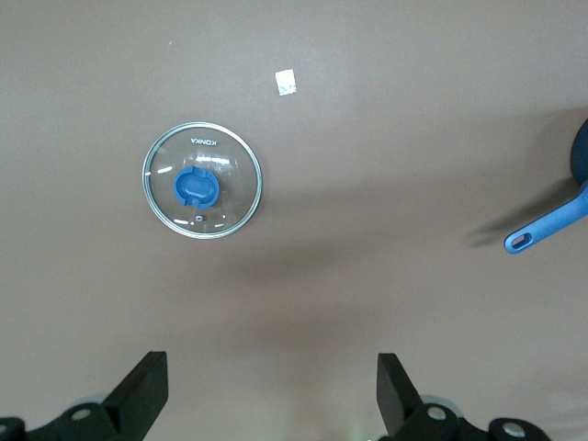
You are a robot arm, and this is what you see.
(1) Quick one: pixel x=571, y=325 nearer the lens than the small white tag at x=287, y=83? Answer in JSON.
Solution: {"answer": false}
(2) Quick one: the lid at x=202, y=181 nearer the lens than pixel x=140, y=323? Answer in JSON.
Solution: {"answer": true}
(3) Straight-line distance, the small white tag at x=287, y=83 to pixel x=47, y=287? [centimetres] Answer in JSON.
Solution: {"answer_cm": 48.9}
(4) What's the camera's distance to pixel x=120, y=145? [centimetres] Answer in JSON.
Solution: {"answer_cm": 50.8}
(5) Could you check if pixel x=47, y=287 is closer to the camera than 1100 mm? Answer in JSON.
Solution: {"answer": true}
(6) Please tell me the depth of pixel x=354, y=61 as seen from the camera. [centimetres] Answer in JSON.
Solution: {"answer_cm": 49.3}
